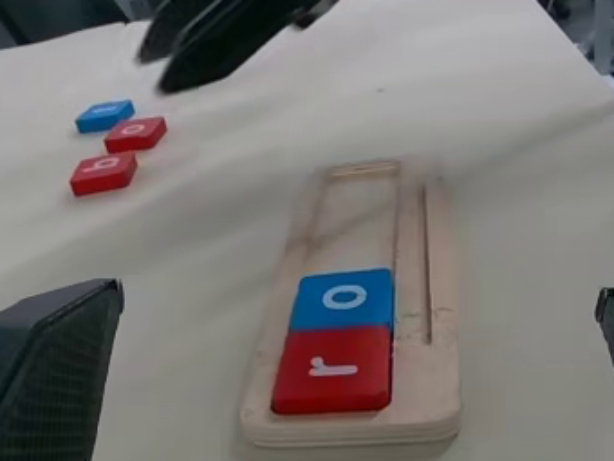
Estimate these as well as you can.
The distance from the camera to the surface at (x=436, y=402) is 179 mm.
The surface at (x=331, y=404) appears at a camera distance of 183 mm.
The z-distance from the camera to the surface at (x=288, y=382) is 191 mm.
